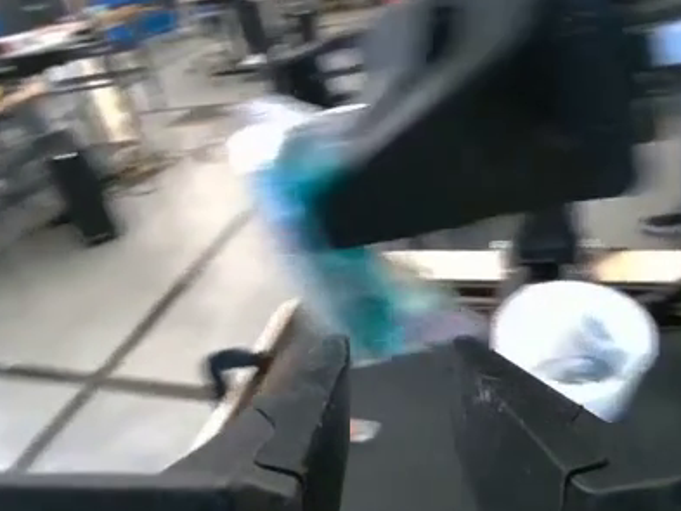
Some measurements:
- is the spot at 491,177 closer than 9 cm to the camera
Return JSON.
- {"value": false}
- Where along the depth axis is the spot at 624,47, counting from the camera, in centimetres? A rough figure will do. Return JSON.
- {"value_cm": 11}
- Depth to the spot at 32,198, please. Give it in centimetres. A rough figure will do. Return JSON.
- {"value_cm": 396}
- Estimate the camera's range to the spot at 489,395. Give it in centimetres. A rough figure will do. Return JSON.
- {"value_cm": 8}
